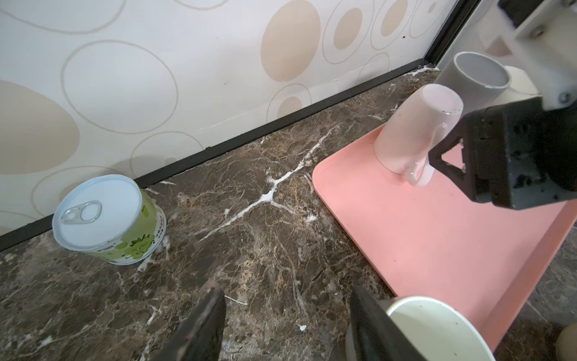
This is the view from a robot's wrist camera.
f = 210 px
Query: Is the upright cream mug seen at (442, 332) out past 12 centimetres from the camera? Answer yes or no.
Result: Yes
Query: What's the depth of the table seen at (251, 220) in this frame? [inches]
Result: 10.7 inches
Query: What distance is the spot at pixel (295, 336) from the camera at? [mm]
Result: 215 millimetres
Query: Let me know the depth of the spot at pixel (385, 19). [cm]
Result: 37.2 centimetres
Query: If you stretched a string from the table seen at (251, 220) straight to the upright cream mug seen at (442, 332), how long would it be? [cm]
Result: 21.2 centimetres
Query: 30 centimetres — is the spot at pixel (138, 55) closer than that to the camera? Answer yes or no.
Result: Yes
